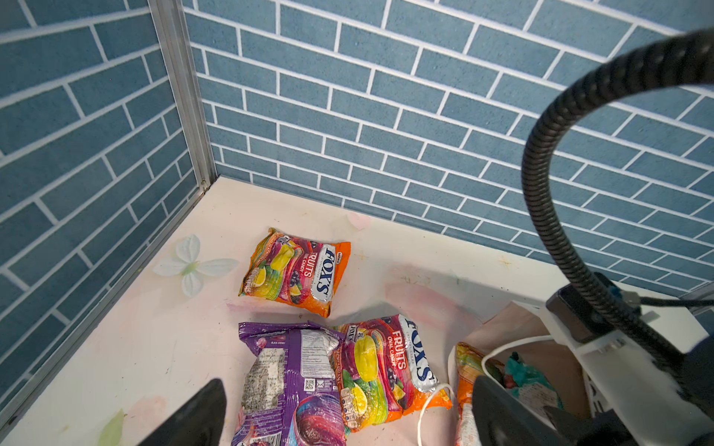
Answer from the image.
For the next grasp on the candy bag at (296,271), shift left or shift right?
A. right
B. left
B. left
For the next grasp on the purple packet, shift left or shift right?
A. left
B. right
A. left
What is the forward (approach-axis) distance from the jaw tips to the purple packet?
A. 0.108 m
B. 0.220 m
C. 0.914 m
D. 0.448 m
A. 0.108 m
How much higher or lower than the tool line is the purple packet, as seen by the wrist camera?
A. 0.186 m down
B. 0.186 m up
A. 0.186 m down
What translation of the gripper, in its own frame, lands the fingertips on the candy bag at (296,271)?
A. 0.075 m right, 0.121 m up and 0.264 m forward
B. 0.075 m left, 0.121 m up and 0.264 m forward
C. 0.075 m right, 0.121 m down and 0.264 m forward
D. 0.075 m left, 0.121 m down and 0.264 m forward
D. 0.075 m left, 0.121 m down and 0.264 m forward
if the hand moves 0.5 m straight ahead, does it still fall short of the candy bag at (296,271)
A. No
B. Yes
A. No
